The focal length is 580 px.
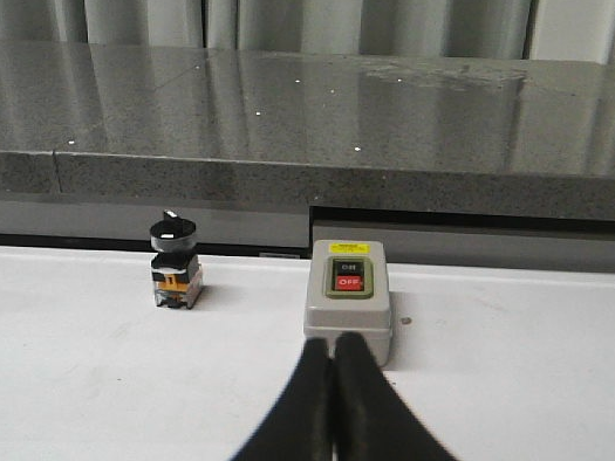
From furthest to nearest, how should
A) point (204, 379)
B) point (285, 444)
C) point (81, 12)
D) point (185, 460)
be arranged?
point (81, 12) > point (204, 379) > point (185, 460) > point (285, 444)

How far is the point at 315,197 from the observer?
503 mm

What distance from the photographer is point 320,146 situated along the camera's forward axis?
1.758 ft

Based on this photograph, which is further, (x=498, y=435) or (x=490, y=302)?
(x=490, y=302)

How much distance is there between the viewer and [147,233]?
1.797 ft

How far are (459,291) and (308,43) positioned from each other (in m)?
0.651

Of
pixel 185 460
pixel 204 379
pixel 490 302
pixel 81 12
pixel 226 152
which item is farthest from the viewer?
pixel 81 12

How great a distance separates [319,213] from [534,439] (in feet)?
0.846

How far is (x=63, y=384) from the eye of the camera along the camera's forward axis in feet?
1.271

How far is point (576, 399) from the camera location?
37.4 cm

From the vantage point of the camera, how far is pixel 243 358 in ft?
1.351

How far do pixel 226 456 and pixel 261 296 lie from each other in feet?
0.551

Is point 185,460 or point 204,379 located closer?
point 185,460

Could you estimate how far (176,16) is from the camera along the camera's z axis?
1.049 m

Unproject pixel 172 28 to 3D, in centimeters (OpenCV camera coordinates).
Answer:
(-24.4, -36.6, 105.7)

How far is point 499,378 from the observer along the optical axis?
393mm

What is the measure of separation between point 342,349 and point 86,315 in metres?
0.398

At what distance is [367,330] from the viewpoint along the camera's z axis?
15.20 inches

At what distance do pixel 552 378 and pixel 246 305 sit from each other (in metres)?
0.234

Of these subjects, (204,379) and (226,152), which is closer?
(204,379)

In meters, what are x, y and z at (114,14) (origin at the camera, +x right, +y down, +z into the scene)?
(-0.347, -0.389, 1.054)

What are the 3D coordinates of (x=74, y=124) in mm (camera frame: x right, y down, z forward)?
(-232, -106, 586)

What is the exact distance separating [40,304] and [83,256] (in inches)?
3.11
